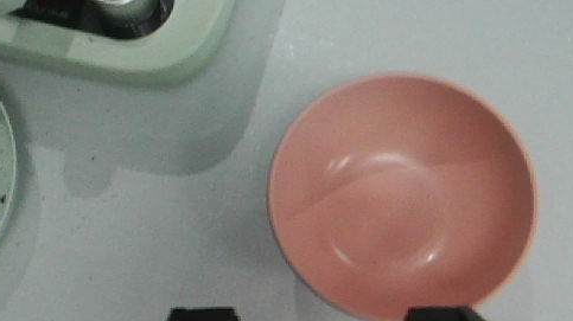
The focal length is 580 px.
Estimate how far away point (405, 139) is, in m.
0.345
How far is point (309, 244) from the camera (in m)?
0.320
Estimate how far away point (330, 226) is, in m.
0.333
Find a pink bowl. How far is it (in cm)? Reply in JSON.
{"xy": [402, 191], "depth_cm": 33.9}
